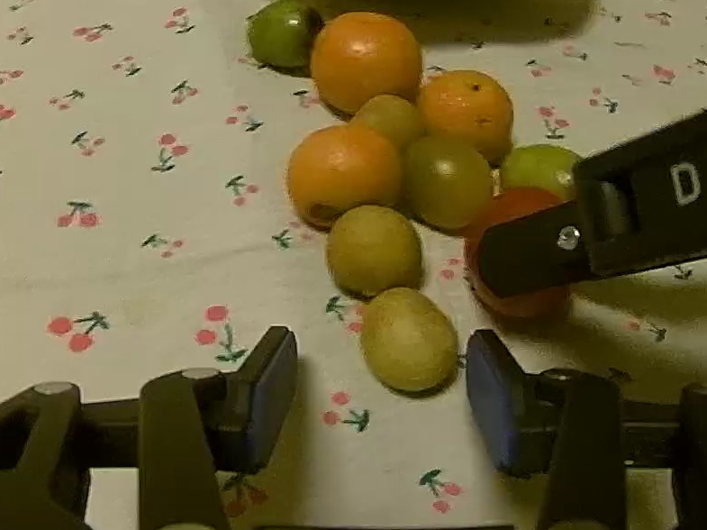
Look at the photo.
Q: Before I do anything, I need to know how wide the orange fruit at pixel (363,53) is. Tell me briefly.
A: Maybe 41 millimetres.
Q: Range to the green fruit at pixel (373,245)? Tell me briefly.
A: 183 millimetres from the camera.
Q: need width of the green fruit at pixel (373,245)
Tell me briefly.
A: 26 millimetres
Q: What depth does the camera see the orange fruit at pixel (363,53) at? Answer in a sentence.
A: I'd say 235 millimetres.
